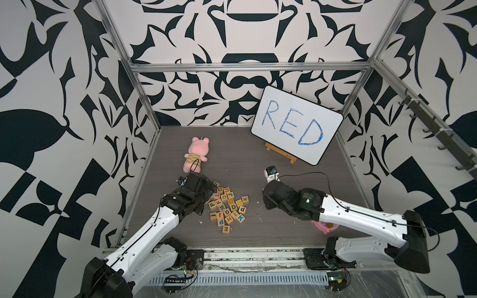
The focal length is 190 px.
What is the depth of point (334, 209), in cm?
48.7
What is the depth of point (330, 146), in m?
0.919
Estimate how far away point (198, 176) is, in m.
0.627
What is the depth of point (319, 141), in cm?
93.4
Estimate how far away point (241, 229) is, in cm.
83.2
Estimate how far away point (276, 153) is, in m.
1.056
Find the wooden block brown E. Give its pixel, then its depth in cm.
(226, 229), 80.9 cm
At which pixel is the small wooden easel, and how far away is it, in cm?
(293, 158), 101.9 cm
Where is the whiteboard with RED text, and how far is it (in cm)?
(304, 129), 95.1 cm
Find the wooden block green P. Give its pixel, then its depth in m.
(212, 205), 0.874 m
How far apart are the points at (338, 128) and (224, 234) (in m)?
0.704
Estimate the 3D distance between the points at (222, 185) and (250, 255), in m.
0.332
